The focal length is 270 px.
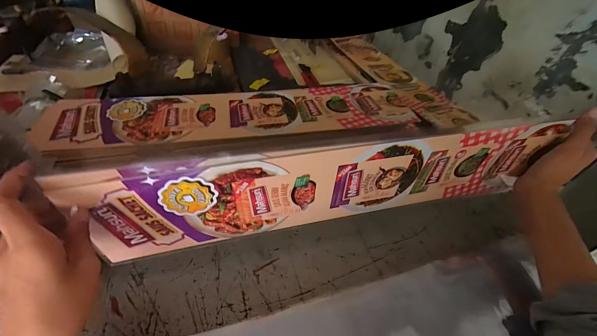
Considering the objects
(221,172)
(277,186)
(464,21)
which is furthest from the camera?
(464,21)

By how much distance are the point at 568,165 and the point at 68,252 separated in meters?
0.504

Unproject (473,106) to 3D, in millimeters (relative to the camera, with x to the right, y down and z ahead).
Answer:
(657, -232, 1010)

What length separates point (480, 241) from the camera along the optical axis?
36.7 cm

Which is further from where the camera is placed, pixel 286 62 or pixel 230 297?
pixel 286 62

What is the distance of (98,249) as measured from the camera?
0.281 meters

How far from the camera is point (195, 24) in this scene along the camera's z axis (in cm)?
72.0

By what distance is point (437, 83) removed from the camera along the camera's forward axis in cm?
117.7

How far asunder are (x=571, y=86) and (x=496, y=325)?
0.752 m

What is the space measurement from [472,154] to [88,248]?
0.400 metres

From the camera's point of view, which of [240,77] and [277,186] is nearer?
[277,186]

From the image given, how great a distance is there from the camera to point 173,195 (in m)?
0.254

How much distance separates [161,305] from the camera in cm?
30.1

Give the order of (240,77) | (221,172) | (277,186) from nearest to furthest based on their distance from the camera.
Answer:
(221,172) → (277,186) → (240,77)

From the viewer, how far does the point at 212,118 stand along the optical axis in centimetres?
41.1

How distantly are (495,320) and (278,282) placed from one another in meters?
0.244

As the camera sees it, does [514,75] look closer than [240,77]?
No

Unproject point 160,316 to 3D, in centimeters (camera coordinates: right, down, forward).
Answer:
(-15.0, 16.2, 29.2)

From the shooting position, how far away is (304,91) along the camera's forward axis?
485 mm

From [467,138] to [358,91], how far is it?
23.8 centimetres

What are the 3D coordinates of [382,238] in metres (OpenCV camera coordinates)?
(0.118, 0.099, 0.379)

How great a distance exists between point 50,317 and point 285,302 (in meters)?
0.207

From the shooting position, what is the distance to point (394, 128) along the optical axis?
0.412m
